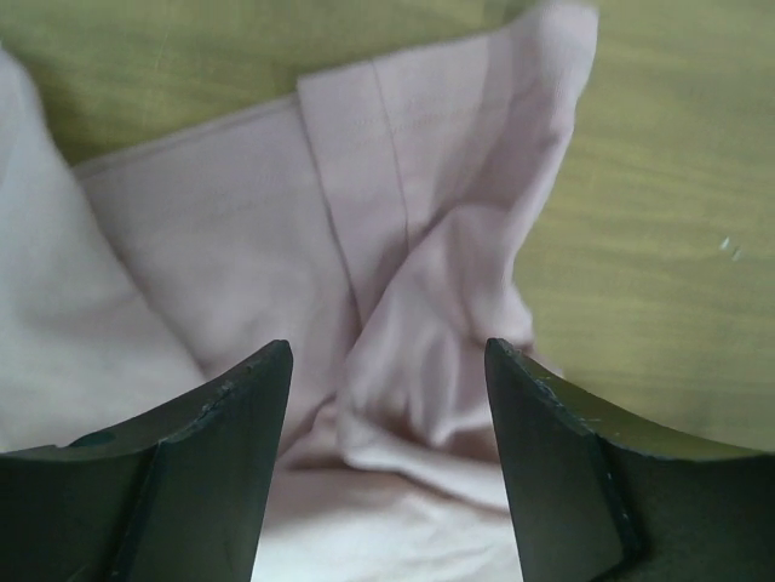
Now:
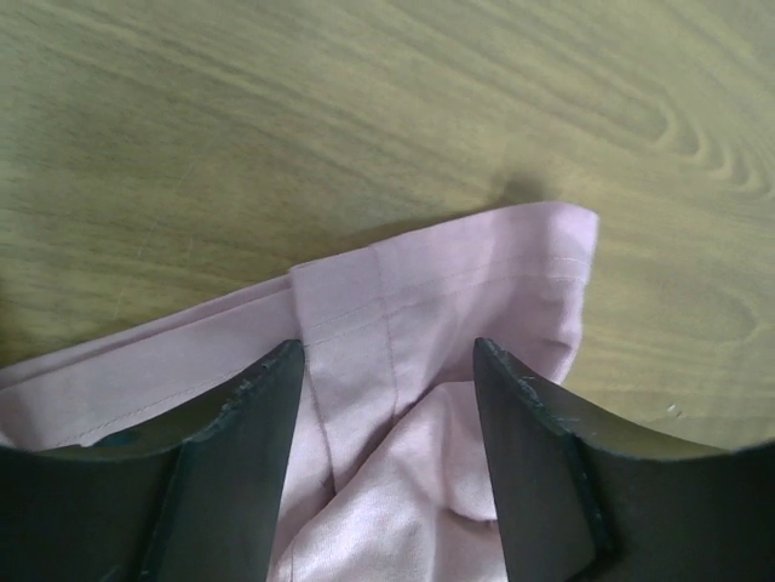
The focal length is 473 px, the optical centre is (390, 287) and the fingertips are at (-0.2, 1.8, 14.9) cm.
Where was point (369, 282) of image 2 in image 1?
[373, 99]
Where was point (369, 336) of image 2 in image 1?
[376, 153]
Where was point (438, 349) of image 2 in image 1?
[446, 169]
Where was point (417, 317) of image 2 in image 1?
[421, 135]
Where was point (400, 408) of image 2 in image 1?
[412, 227]
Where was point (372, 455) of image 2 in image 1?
[392, 280]
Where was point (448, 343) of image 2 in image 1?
[455, 164]
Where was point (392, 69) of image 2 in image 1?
out of view
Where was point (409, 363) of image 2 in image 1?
[418, 180]
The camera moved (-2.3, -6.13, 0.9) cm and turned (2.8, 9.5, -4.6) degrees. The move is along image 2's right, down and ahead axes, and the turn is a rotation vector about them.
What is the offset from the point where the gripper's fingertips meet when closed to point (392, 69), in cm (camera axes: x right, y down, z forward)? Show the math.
In image 1: out of view, so can't triangulate
Depth ≈ 14.8 cm
Right of the camera = (x − centre x) × depth / focal length = (392 − 390) × 14.8 / 473 = 0.1 cm
Down from the camera = (y − centre y) × depth / focal length = (69 − 287) × 14.8 / 473 = -6.8 cm
Offset = (right, down, depth) − fingertips = (0.1, -6.8, 14.8) − (-0.2, 1.8, 14.9) = (0.3, -8.6, -0.1) cm
Would closing now pinch that exact spot? no
